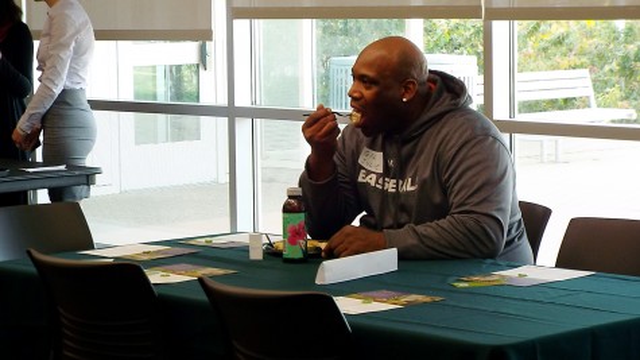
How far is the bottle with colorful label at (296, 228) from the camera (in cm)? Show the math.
Endpoints: (293, 187), (294, 261)
True span ≈ 20.2 cm
Apparent span = √((294 - 293)² + (261 - 187)²) = 74 px
Focal length ≈ 1250 px
Distance = focal length × true span / apparent span = 1250 × 20.2 / 74 = 341.2 cm
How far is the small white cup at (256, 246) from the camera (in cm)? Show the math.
Endpoints: (255, 232), (255, 260)
True span ≈ 7.8 cm
Apparent span = 260 - 232 = 28 px
Distance = focal length × true span / apparent span = 1250 × 7.8 / 28 = 348.2 cm
